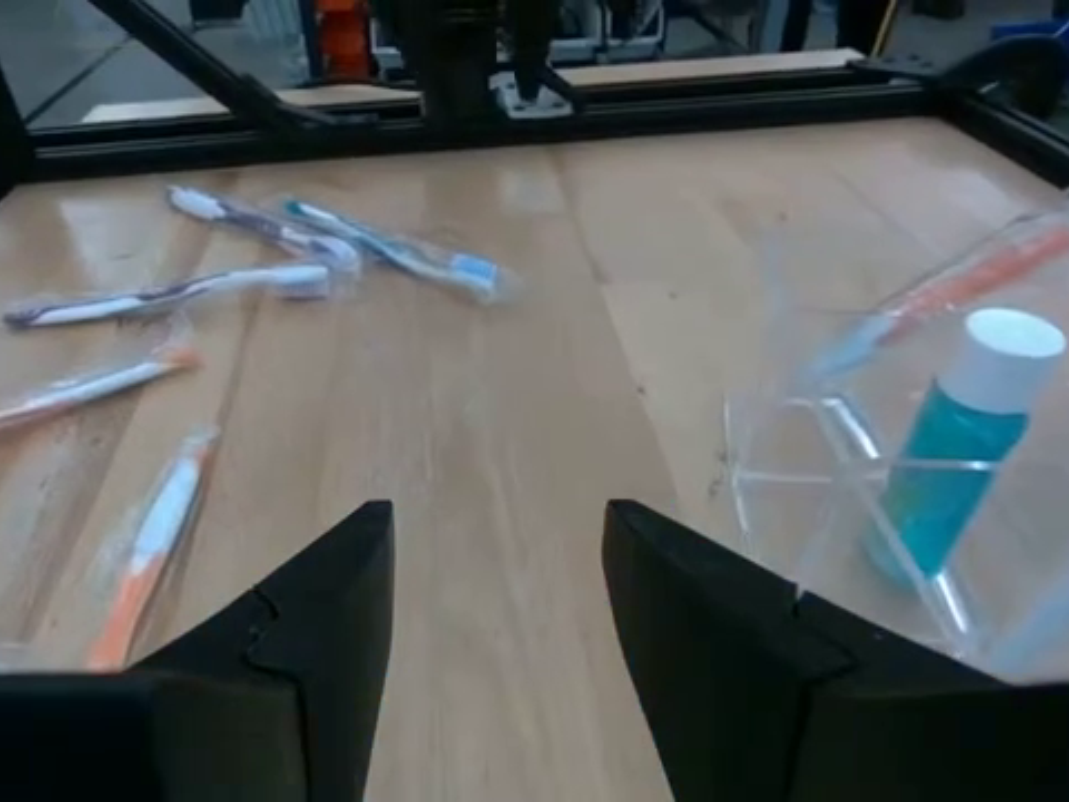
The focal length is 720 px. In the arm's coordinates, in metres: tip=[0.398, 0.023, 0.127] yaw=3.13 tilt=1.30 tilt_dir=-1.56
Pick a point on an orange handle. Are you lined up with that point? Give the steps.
Orange handle: pixel (983, 266)
Going straight down, the gripper lands: below the picture
Error right in the picture ≈ 0.161 m
Error up in the picture ≈ 0.131 m
Picture right, in the arm's axes = (cos(yaw), sin(yaw)) = (cos(3.13), sin(3.13)) = (-1.000, 0.012)
Picture up, in the arm's axes = (-sin(yaw), cos(yaw)) = (-0.012, -1.000)
Move = error right × picture right + error up × picture up = 0.161 × (-1.000, 0.012) + 0.131 × (-0.012, -1.000) = (-0.163, -0.129) m
Goal = tip + move = (0.398, 0.023) + (-0.163, -0.129) = (0.235, -0.106) m
Distance to move = √((-0.163)² + (-0.129)²) = 0.208 m
Lined up (within 0.02 m)? 0.208 ≥ 0.02, so no
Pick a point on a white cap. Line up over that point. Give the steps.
White cap: pixel (1012, 344)
Going straight down, the gripper lands: below the picture
Error right in the picture ≈ 0.137 m
Error up in the picture ≈ 0.081 m
Picture right, in the arm's axes = (cos(yaw), sin(yaw)) = (cos(3.13), sin(3.13)) = (-1.000, 0.012)
Picture up, in the arm's axes = (-sin(yaw), cos(yaw)) = (-0.012, -1.000)
Move = error right × picture right + error up × picture up = 0.137 × (-1.000, 0.012) + 0.081 × (-0.012, -1.000) = (-0.138, -0.079) m
Goal = tip + move = (0.398, 0.023) + (-0.138, -0.079) = (0.260, -0.056) m
Distance to move = √((-0.138)² + (-0.079)²) = 0.159 m
Lined up before the move (within 0.02 m)? 0.159 ≥ 0.02, so no
